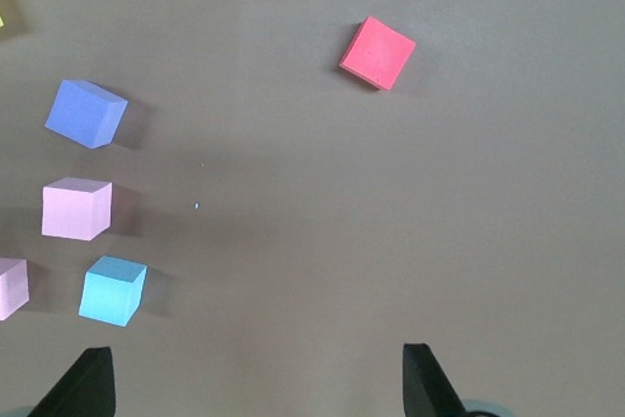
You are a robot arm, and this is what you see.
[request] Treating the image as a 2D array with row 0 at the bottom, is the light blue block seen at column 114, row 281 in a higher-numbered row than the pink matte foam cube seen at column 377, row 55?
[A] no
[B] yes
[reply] A
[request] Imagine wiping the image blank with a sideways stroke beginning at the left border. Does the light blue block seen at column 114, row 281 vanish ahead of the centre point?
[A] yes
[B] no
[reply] A
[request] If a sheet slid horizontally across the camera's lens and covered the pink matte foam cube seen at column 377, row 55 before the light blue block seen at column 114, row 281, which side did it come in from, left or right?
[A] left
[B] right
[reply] B
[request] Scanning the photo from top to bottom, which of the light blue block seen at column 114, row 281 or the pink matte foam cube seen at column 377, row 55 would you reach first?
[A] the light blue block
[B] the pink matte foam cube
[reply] B
